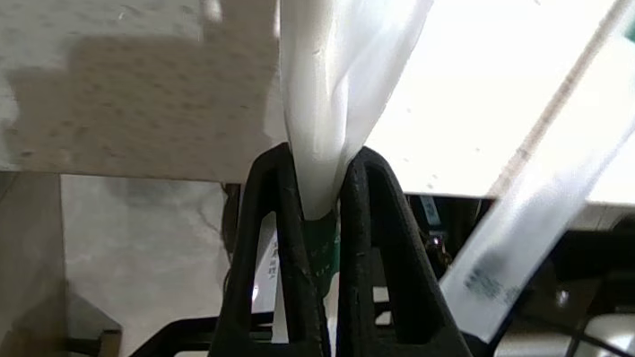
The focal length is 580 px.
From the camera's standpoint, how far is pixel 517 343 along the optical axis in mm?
385

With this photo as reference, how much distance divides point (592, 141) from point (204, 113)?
0.14 metres

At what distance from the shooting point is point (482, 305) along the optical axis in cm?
24.7

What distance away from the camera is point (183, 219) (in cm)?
122.1

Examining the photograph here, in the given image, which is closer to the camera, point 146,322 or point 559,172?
point 559,172

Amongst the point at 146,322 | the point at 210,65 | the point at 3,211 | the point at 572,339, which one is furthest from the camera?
the point at 146,322

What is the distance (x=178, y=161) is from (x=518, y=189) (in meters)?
0.13

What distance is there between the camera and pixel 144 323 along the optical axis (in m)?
1.31

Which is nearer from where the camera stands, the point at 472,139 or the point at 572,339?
the point at 472,139

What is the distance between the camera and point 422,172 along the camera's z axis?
0.757 feet

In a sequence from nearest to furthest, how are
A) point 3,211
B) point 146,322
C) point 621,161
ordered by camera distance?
point 621,161, point 3,211, point 146,322

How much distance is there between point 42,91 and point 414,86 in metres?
0.13

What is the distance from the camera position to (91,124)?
19.7cm

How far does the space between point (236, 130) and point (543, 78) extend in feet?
0.37

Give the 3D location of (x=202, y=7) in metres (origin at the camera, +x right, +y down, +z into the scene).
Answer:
(-0.037, -0.055, 0.186)

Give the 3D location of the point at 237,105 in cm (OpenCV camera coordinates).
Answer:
(-2.8, -2.6, 20.3)

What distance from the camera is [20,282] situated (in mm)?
863

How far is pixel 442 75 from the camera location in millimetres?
213

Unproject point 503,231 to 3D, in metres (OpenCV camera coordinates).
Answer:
(0.074, 0.021, 0.238)

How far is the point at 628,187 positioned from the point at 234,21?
6.96 inches

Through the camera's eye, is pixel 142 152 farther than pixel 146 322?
No

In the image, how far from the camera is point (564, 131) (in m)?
0.23

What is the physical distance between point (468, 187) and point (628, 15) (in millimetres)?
81
